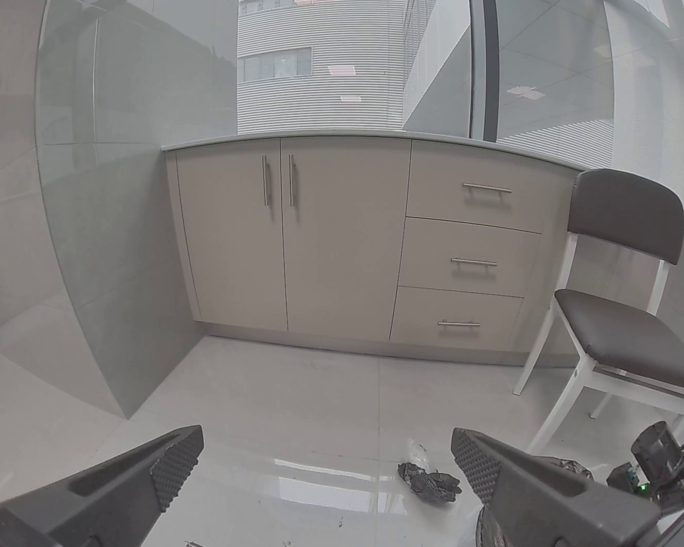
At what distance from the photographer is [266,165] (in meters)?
0.762

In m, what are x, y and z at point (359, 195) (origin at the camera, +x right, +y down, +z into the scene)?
(0.051, -0.228, 0.779)

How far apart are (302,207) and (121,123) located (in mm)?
595

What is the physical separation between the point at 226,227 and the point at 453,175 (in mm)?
725

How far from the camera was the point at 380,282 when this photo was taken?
86.7 centimetres

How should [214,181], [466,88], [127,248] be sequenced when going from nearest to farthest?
1. [127,248]
2. [214,181]
3. [466,88]

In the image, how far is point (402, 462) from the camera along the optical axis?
60.2 cm

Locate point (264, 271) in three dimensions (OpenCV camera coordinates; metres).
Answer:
(-0.263, -0.009, 0.895)

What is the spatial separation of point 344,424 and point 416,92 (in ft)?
4.500

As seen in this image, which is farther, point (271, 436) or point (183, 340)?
point (183, 340)

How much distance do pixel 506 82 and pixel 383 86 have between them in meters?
0.559

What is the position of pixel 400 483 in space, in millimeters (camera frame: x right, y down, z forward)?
(156, 516, 544)

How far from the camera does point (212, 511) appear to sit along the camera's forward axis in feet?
1.396

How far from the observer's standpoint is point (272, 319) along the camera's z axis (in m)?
0.963

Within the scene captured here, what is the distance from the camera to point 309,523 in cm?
43.6

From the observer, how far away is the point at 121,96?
21.19 inches

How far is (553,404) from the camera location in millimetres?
778

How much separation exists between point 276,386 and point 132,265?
2.009 ft

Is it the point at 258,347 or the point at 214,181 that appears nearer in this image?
the point at 214,181

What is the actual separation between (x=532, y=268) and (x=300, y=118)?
116.7 cm

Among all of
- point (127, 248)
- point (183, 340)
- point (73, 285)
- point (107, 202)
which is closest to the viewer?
point (73, 285)

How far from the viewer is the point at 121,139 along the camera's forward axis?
57.3cm

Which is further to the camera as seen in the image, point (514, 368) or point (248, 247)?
point (514, 368)
